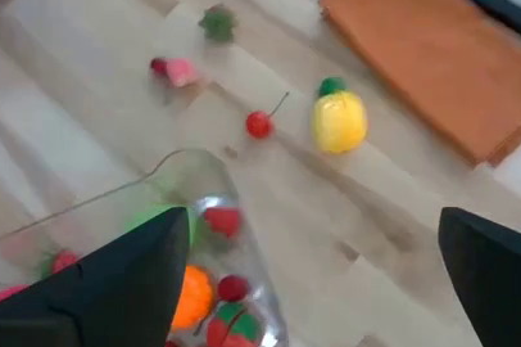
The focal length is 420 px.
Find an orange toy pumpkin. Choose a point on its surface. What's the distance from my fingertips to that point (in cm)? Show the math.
Where the fingertips would meet: at (329, 227), depth ≈ 10.9 cm
Orange toy pumpkin: at (195, 301), depth ≈ 33.2 cm
Forward = object depth - fingertip depth = 33.2 - 10.9 = 22.3 cm
Right of the fingertips ≈ -8.4 cm
Down from the fingertips ≈ 9.7 cm
Distance = √(forward² + right² + down²) = √(22.3² + (-8.4)² + 9.7²) = 25.7 cm
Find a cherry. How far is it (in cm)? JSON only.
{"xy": [232, 288], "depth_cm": 35.0}
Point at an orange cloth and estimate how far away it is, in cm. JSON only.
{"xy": [478, 86], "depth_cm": 39.6}
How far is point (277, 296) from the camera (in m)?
0.37
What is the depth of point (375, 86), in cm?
41.8
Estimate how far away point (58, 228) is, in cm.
40.1
